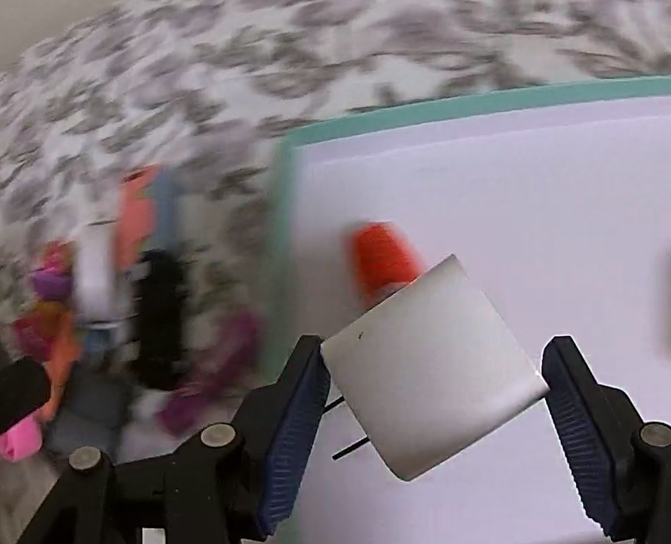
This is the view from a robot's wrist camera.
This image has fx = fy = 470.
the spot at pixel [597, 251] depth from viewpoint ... 19.3 cm
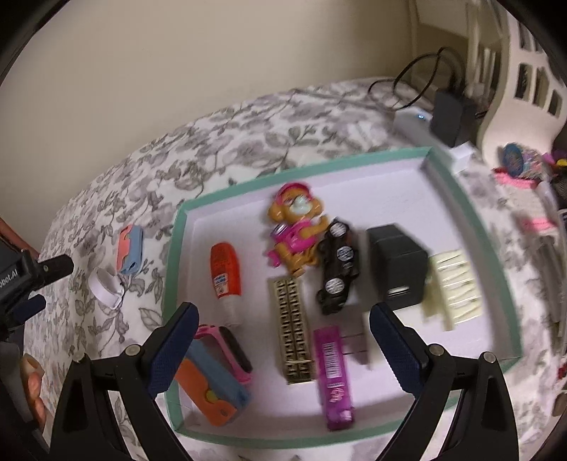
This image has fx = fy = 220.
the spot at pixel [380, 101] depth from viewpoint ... 29.4 cm
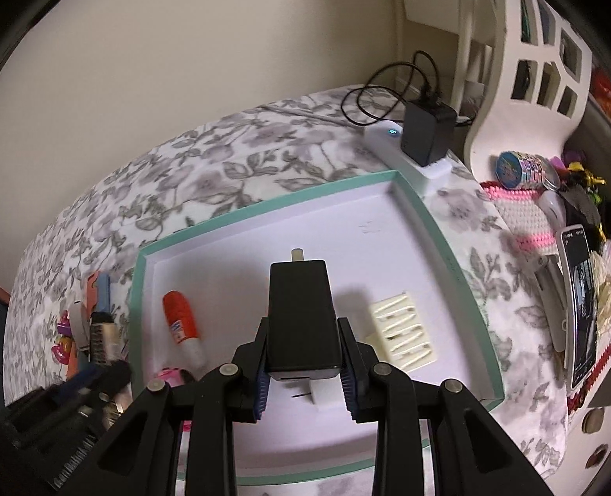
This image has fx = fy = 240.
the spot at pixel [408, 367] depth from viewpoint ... 11.7 cm
